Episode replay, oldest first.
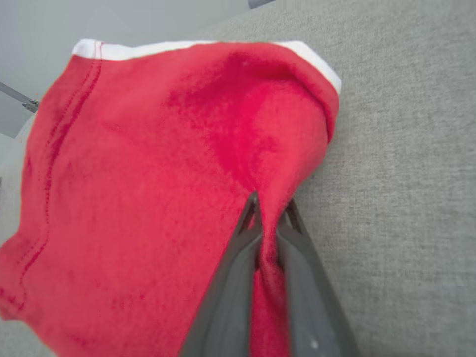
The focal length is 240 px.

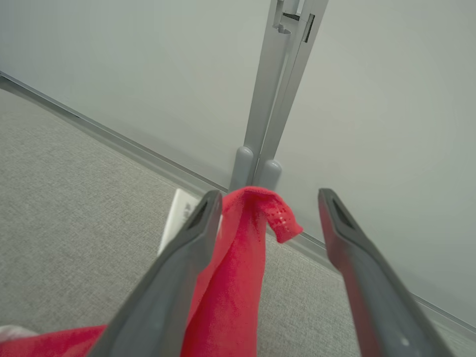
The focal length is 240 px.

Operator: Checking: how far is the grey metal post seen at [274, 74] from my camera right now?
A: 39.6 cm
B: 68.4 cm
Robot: A
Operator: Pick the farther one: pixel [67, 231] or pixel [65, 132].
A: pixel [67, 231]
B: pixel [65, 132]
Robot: B
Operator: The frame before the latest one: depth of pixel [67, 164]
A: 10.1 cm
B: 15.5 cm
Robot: B
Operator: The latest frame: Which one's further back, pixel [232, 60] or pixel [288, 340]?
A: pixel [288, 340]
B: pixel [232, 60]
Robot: B
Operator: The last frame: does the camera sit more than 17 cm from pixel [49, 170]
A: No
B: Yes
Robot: B
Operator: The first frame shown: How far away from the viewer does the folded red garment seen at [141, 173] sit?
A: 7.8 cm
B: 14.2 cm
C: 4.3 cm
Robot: B
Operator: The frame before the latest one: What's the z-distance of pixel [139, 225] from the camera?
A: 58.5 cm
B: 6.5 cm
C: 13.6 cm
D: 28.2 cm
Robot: C
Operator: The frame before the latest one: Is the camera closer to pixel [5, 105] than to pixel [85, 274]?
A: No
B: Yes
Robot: A
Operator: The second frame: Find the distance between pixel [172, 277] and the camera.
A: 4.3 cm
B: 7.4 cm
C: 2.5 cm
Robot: B
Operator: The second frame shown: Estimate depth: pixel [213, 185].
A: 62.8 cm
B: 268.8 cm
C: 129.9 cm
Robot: A
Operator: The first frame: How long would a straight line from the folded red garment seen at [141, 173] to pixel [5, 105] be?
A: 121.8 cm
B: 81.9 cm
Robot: A
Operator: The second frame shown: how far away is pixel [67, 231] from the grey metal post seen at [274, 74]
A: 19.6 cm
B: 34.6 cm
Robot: B
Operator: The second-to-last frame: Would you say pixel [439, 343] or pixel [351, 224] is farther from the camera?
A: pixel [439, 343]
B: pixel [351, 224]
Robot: B
